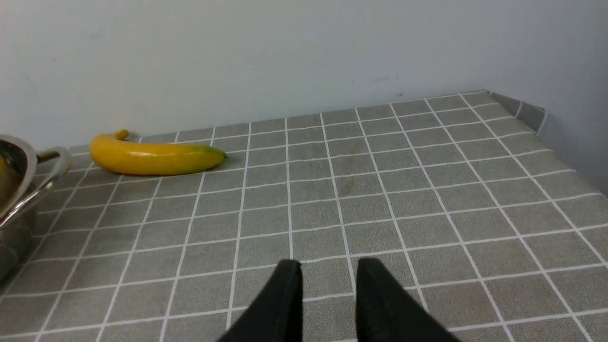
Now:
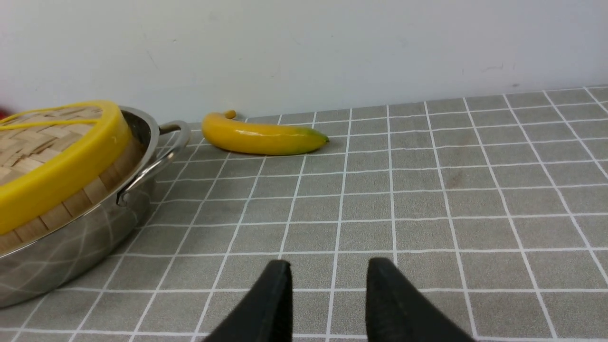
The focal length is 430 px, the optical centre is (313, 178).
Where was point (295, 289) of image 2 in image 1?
[194, 314]
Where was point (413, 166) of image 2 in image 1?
[309, 176]
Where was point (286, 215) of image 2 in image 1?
[183, 237]
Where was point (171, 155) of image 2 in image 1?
[49, 184]
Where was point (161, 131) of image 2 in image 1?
[39, 159]
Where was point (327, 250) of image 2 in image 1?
[226, 269]
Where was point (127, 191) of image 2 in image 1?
[1, 227]
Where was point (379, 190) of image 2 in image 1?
[277, 203]
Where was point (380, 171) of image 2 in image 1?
[278, 184]
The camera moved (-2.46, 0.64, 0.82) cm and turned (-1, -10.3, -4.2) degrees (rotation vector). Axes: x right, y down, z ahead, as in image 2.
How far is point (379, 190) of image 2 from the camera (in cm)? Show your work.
Same point in image 1: (277, 203)
Lens distortion: small
Without the rotation = (277, 203) rotated by (1, 10.3, 4.2) degrees = (353, 196)
Disparity in x = 353 - 379 = -26 px
Pixels from centre = 353 - 313 = 40 px
Depth = (focal length · move right - pixels from centre · move ahead) / disparity = (430 · (-2.46) - 40 · 0.82) / (-26) = (-1057.8 - 32.8) / (-26) = -1090.6 / (-26) = 41.9 cm
